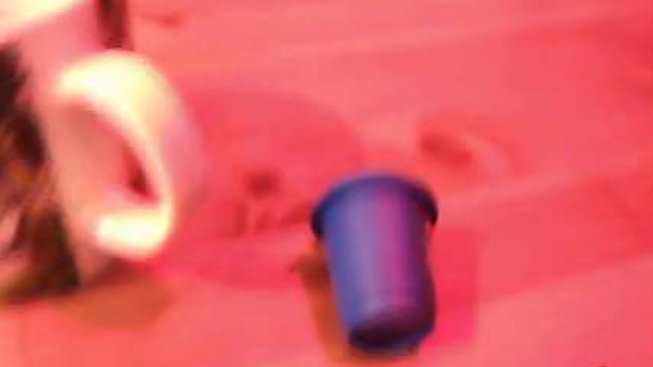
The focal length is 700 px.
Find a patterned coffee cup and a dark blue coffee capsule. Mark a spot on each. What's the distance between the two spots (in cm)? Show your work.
Patterned coffee cup: at (9, 94), depth ≈ 14.4 cm
Dark blue coffee capsule: at (378, 257), depth ≈ 17.5 cm
Difference across the image ≈ 8.3 cm
Depth difference = 17.5 − 14.4 = 3.1 cm
Straight-line distance = √(difference across the image² + depth difference²) = √(8.3² + 3.1²) = 8.9 cm
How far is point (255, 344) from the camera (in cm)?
18.4
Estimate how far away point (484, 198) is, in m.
0.234
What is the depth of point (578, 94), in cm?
28.6
